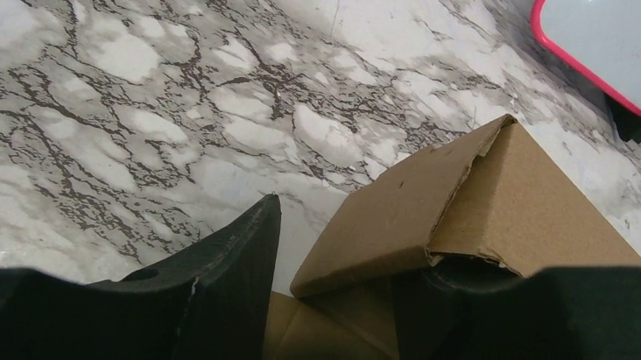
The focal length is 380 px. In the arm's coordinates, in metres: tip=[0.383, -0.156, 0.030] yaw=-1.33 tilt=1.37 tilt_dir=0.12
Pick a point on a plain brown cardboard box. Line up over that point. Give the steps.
Plain brown cardboard box: at (504, 213)
Going straight down, the gripper lands at: (311, 214)
Error right in the image ≈ 0.003 m
Error up in the image ≈ -0.025 m
Image right, in the arm's axes = (cos(yaw), sin(yaw)) = (cos(-1.33), sin(-1.33)) = (0.238, -0.971)
Image up, in the arm's axes = (-sin(yaw), cos(yaw)) = (0.971, 0.238)
Move = error right × image right + error up × image up = 0.003 × (0.238, -0.971) + (-0.025) × (0.971, 0.238) = (-0.024, -0.009) m
New position = tip + move = (0.383, -0.156) + (-0.024, -0.009) = (0.359, -0.165) m
Distance to move = √((-0.024)² + (-0.009)²) = 0.026 m
Lined up to begin with (within 0.02 m)? 0.026 ≥ 0.02, so no
